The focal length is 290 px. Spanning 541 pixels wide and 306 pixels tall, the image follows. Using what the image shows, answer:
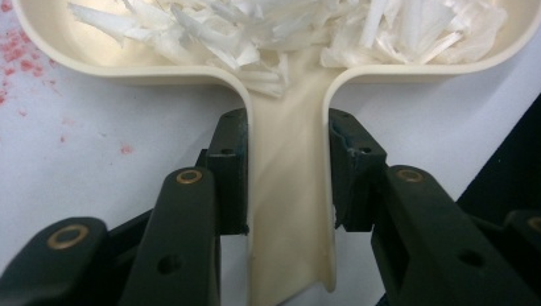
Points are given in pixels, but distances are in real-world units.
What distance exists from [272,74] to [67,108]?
79 millimetres

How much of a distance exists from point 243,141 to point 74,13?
7.3cm

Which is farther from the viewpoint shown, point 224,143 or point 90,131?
point 90,131

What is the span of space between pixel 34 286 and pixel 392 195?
0.226 ft

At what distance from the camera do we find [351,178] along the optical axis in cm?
7.5

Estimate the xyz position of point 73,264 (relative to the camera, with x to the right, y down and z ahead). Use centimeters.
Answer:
(-3.2, 1.8, 4.6)

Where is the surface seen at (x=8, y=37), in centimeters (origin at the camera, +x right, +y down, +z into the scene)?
(-10.1, -4.5, 10.9)

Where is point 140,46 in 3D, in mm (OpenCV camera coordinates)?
(-46, -37, 100)

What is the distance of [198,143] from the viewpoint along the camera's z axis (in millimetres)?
108

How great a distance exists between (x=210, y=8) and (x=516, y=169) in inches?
4.88

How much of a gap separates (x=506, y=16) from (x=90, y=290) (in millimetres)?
139

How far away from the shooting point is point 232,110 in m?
0.099

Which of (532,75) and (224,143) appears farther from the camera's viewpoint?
(532,75)

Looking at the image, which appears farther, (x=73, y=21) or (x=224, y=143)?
(x=73, y=21)

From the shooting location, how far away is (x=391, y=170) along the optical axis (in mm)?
73

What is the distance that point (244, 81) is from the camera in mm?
97

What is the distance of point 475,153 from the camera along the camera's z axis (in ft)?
0.354

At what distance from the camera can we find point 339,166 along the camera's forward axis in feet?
0.270

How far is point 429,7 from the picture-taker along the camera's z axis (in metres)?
0.093

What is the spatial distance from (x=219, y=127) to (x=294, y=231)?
4.2 centimetres

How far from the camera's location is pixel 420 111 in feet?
0.356
